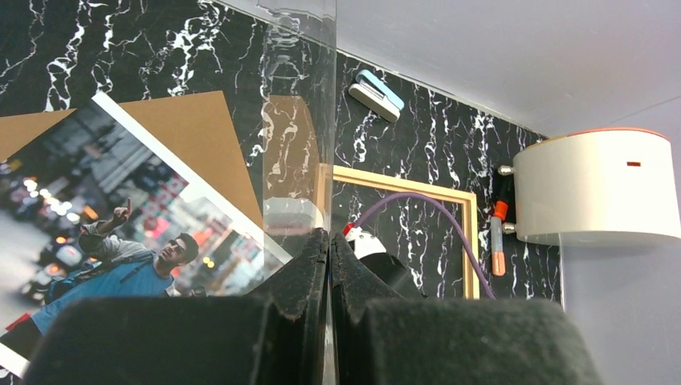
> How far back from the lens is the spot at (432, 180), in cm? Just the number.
67.8
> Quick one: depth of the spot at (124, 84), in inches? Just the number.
18.9
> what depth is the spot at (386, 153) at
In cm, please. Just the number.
64.4
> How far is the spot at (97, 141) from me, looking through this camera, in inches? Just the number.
17.8
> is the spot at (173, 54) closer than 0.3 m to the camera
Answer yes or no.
No
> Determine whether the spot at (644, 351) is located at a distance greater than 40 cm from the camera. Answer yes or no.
Yes
